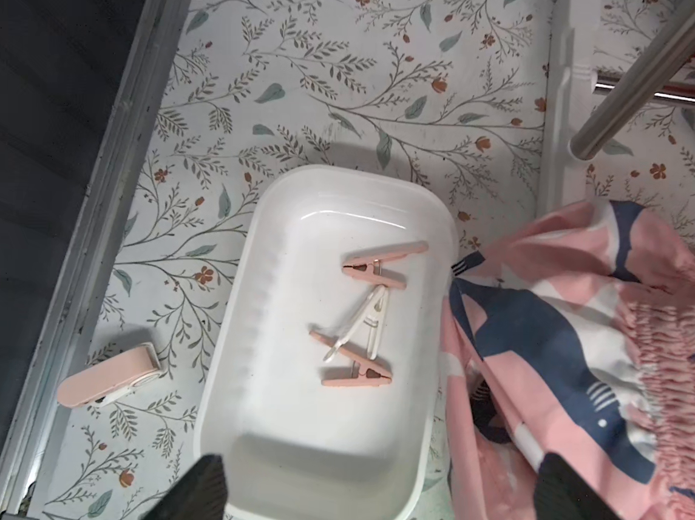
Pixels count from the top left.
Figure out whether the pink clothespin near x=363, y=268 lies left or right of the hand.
Left!
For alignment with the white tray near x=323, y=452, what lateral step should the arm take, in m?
0.044 meters to the left or so.
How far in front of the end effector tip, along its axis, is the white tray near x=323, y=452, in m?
Something like 0.164 meters.
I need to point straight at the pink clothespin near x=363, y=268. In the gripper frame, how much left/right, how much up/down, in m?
Move the gripper 0.012 meters to the left and 0.096 meters down.
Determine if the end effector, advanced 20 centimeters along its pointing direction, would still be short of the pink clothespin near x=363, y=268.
Yes
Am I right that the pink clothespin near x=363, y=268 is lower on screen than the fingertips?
No.
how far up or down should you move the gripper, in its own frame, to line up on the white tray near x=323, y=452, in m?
The up/down offset of the white tray near x=323, y=452 from the tool axis, in gripper coordinates, is 0.206 meters down.
